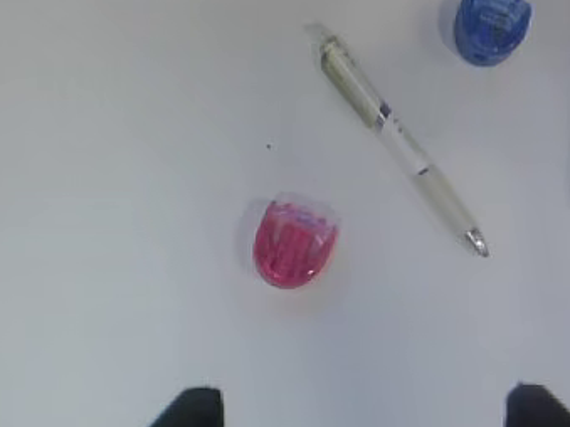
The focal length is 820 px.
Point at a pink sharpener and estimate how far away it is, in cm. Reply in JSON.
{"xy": [295, 242], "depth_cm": 40.0}
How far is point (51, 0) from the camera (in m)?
0.415
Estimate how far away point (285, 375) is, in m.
0.405
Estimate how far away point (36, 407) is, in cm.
38.6
